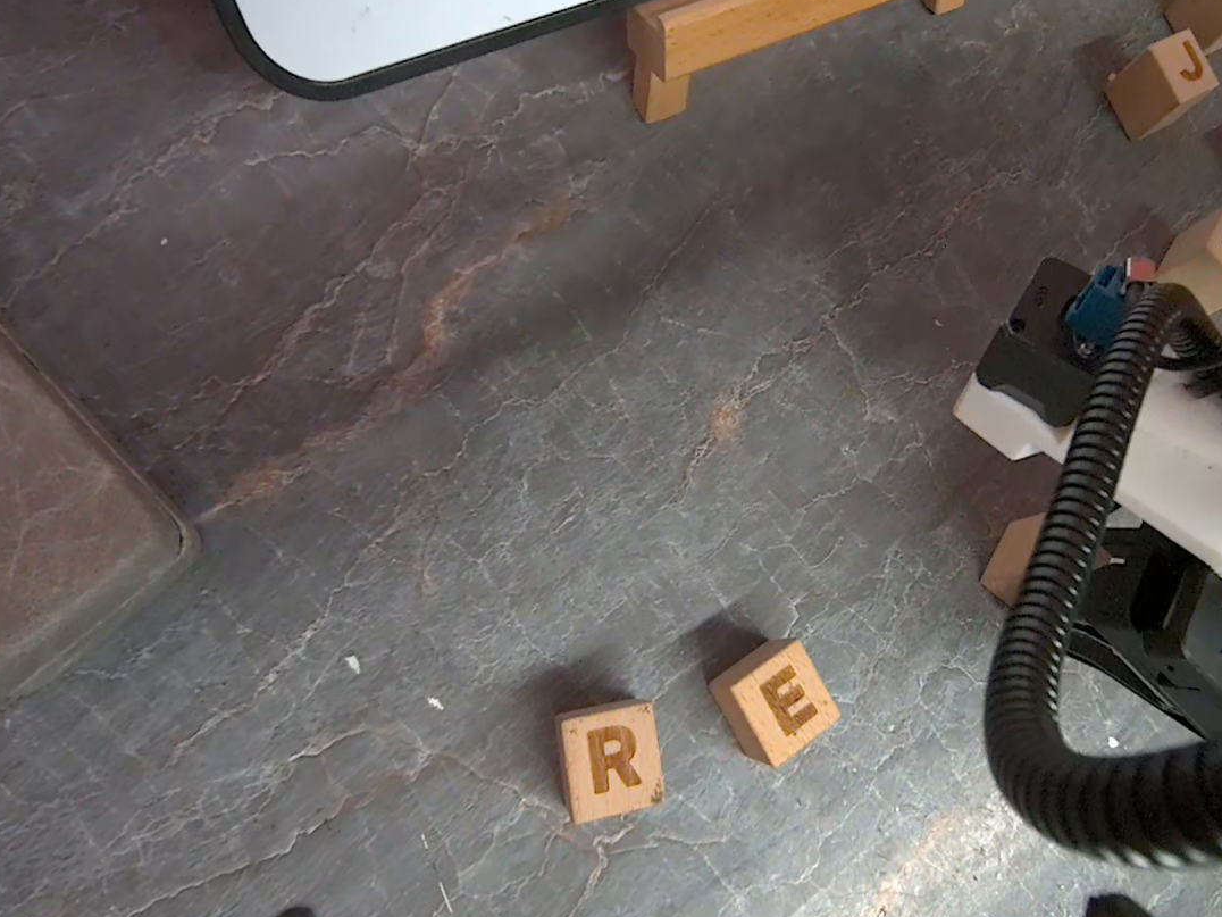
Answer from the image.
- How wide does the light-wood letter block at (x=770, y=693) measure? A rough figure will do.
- 34 mm
